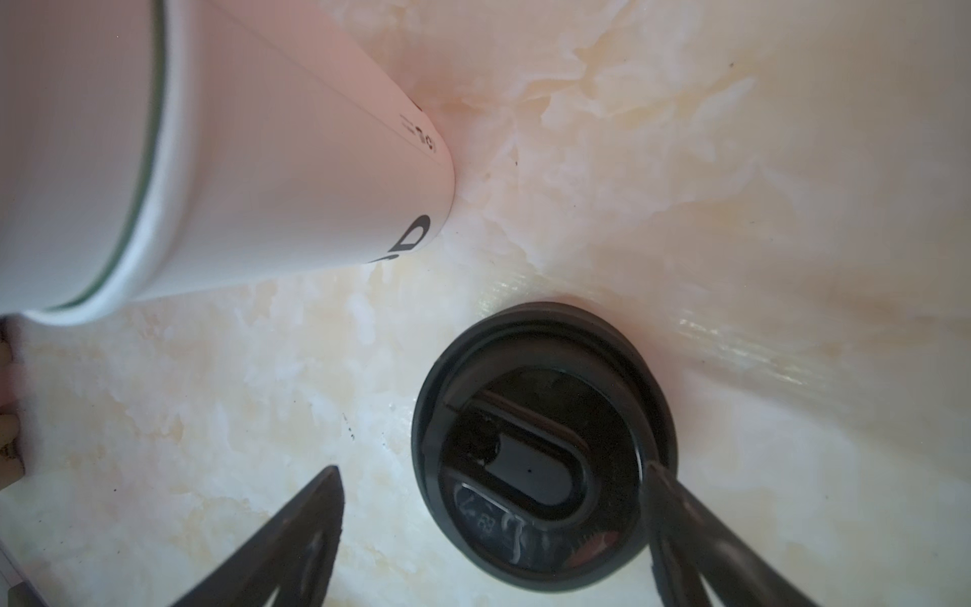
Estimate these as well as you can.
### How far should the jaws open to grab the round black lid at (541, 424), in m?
0.085

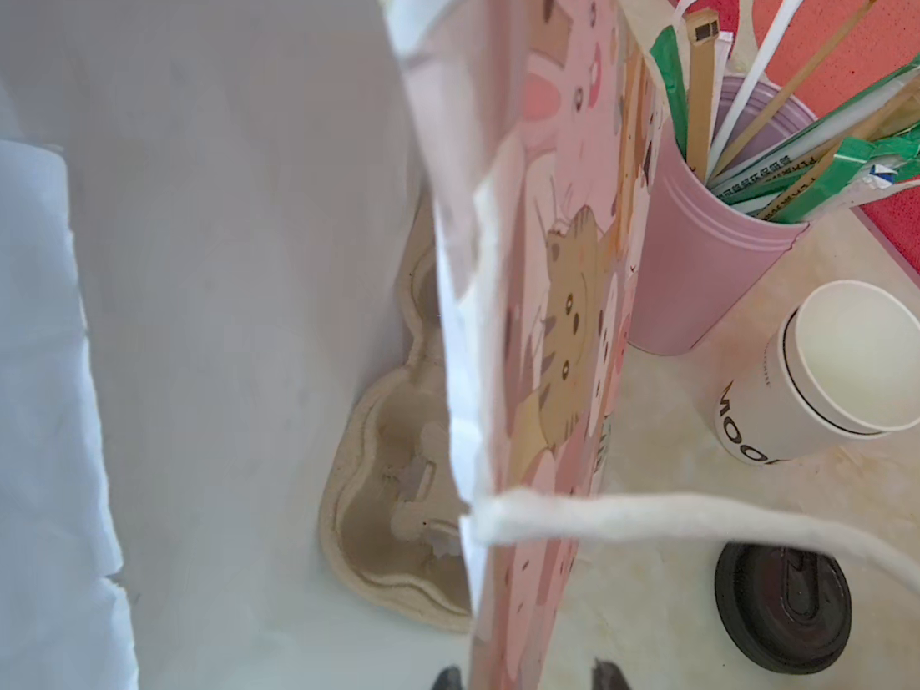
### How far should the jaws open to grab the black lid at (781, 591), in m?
0.085

